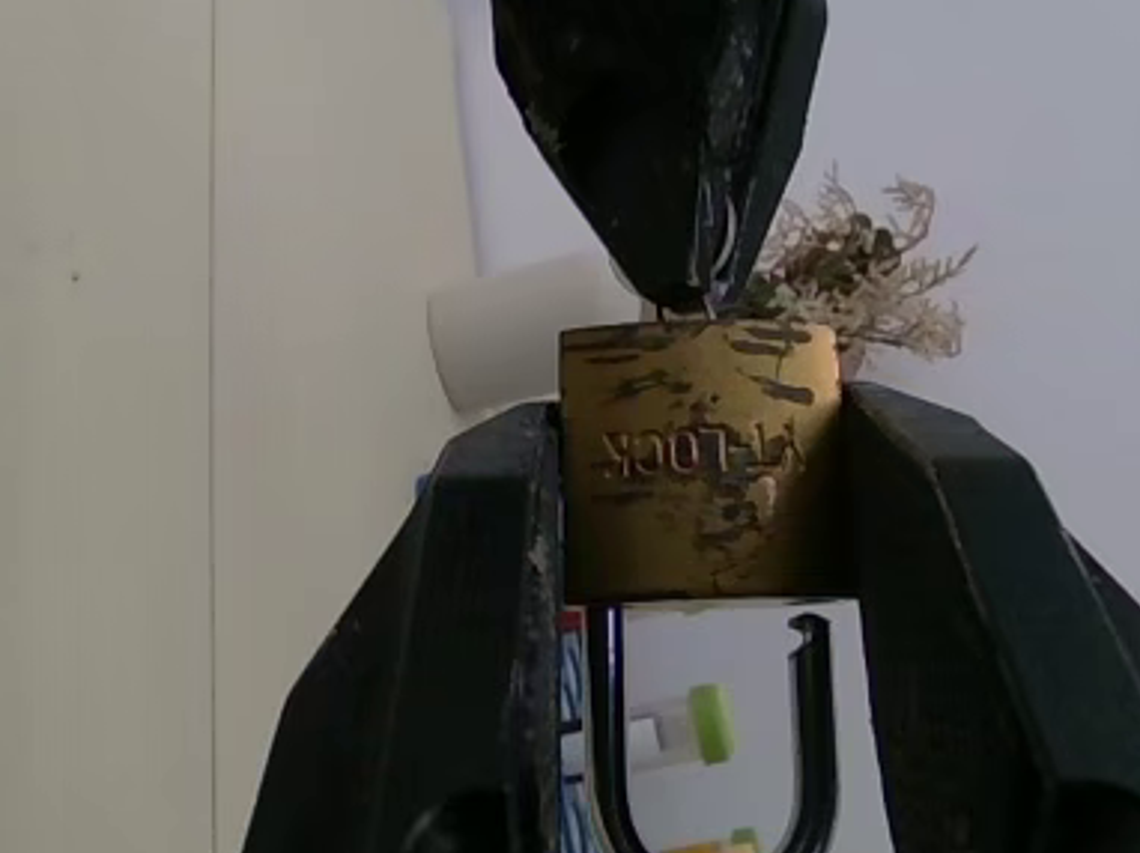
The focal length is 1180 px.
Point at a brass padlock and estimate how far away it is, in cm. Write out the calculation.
Position in the image: (699, 422)
Edge pixels: (698, 320), (707, 597)
Size in pixels = √((707 - 698)² + (597 - 320)²) = 277 px
Actual size ≈ 2.2 cm
Depth = focal length × actual size / size in pixels = 1180 × 2.2 / 277 = 9.4 cm
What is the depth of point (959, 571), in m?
0.070
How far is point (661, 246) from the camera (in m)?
0.105
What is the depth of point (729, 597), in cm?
9.2
